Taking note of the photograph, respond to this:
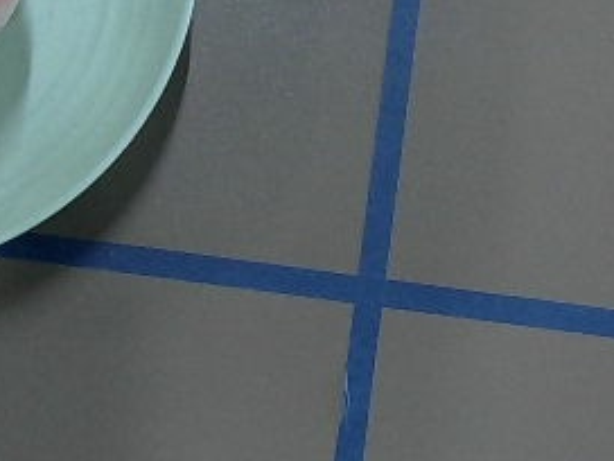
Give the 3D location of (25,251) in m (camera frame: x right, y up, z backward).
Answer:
(-0.100, -0.007, -0.363)

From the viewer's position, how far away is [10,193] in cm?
35.3

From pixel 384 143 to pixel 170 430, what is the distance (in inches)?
5.08

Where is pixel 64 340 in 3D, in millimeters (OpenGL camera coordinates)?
(-86, -39, -361)

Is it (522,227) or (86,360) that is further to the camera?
(522,227)

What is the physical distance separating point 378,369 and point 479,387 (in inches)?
1.45

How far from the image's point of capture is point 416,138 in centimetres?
38.7

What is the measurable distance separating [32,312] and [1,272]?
0.72 inches

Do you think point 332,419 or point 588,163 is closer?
point 332,419

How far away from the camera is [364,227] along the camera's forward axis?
1.246ft

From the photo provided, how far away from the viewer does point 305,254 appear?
376 millimetres

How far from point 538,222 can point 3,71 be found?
200mm

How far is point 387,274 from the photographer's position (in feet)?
1.241

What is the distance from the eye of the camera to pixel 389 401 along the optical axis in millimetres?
372

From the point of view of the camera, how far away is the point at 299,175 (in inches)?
14.94

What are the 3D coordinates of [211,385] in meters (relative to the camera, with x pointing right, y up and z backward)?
(-0.034, -0.055, -0.365)

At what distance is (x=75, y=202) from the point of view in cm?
36.8

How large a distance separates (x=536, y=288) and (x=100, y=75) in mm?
173

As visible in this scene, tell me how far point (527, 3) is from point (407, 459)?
17.3 centimetres

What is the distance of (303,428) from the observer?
1.205 feet

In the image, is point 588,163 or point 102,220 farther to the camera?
point 588,163
